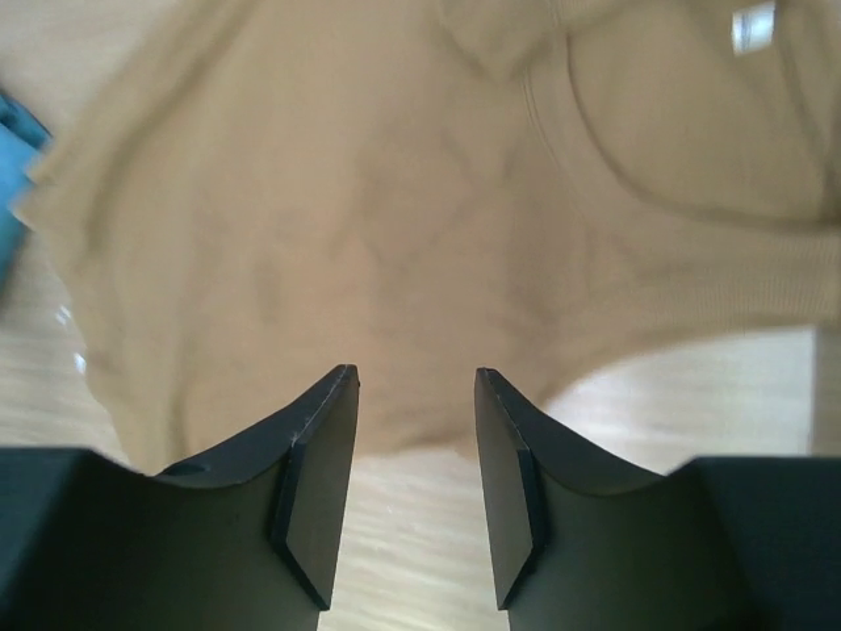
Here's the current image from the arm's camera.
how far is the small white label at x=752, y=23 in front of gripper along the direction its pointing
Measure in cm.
15.2 cm
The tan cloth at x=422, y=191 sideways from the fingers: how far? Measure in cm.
Right by 0.2 cm
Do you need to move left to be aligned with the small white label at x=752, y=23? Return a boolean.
False
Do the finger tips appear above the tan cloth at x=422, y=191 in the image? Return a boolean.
False
